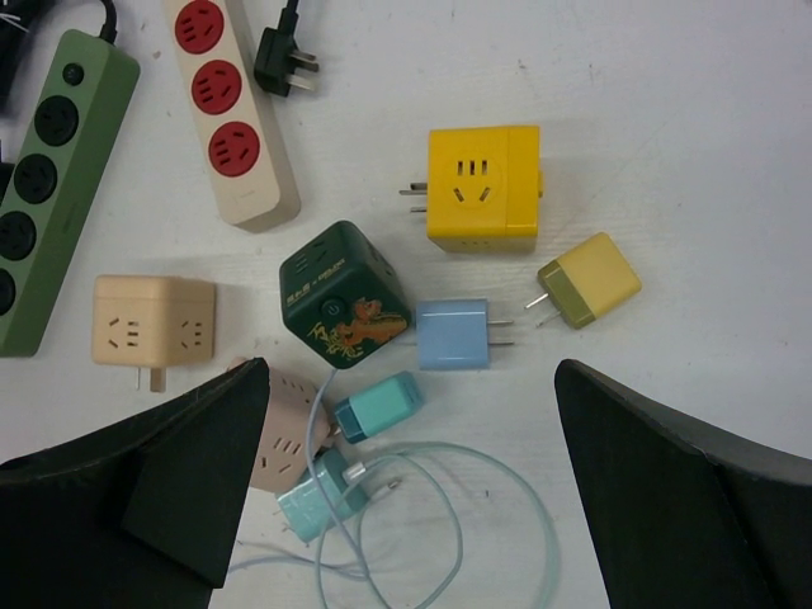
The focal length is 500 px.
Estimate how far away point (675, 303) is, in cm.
29.1
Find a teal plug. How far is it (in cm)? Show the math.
Pixel: (385, 405)
Opposite edges: (369, 387), (389, 427)
Size in pixels = √((389 − 369)² + (427 − 387)²) = 45 px
Real size ≈ 2.5 cm
Distance from the camera = focal length × real size / size in pixels = 500 × 2.5 / 45 = 27.8 cm
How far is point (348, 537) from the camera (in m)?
0.301
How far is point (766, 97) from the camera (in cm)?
28.3
